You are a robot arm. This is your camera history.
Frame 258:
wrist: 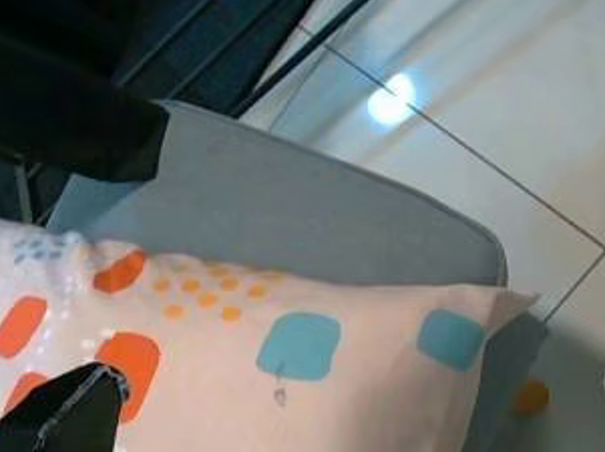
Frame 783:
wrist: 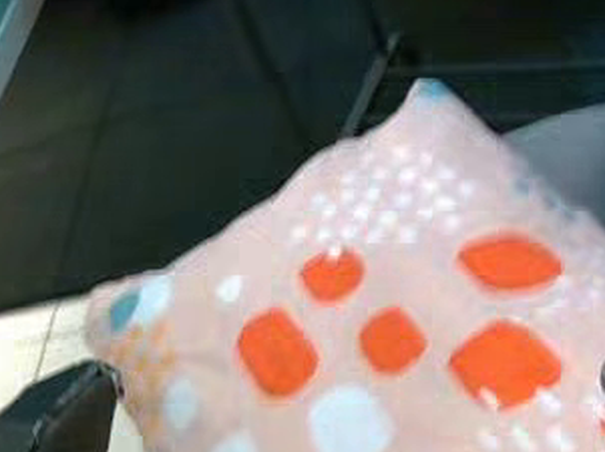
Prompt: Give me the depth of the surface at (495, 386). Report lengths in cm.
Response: 44.8 cm

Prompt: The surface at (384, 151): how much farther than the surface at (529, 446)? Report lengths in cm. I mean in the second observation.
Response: 26.5 cm

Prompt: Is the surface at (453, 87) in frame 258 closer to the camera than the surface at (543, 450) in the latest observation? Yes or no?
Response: no

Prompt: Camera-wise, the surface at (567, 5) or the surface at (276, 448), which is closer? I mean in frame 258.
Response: the surface at (276, 448)

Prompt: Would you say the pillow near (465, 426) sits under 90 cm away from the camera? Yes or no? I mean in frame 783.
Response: yes

